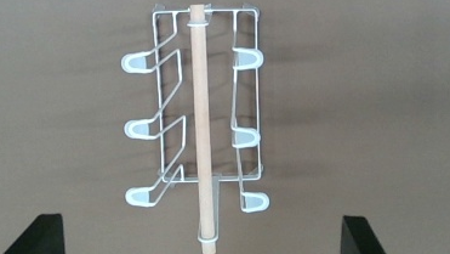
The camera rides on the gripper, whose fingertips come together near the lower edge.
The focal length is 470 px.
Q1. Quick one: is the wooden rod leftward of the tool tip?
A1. Yes.

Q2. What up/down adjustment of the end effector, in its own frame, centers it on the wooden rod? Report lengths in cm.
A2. 8.8 cm up.

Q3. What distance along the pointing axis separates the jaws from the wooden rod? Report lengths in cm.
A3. 27.3 cm.

